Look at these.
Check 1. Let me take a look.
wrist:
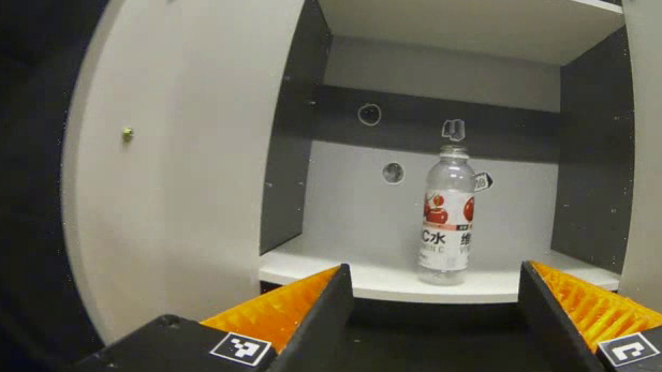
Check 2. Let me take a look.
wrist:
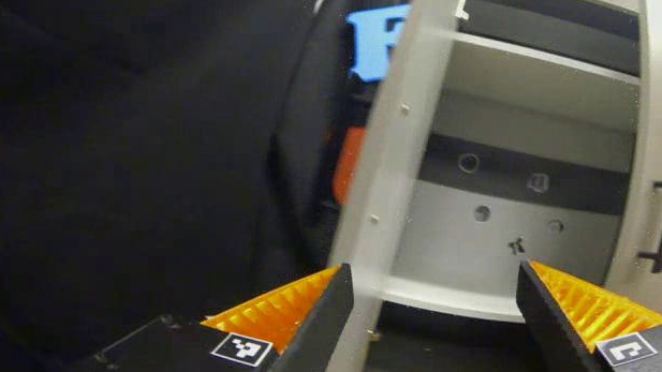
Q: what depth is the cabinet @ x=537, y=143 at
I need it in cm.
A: around 60.7 cm
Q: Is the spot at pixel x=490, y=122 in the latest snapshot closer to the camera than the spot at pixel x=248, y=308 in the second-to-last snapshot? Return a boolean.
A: false
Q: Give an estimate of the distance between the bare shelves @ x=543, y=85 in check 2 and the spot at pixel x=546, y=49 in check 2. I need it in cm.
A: around 14.8 cm
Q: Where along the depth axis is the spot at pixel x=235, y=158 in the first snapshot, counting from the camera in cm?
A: around 29.8 cm
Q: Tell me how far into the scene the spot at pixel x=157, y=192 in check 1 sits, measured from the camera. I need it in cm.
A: around 19.5 cm
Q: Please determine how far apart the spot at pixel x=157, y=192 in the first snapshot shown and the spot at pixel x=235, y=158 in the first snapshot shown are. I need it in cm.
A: around 11.2 cm
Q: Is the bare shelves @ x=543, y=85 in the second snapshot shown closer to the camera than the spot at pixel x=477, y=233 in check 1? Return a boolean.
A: true
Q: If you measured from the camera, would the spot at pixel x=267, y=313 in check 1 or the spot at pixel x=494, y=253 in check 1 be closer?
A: the spot at pixel x=267, y=313 in check 1
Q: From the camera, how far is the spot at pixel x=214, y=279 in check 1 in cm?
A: around 27.4 cm
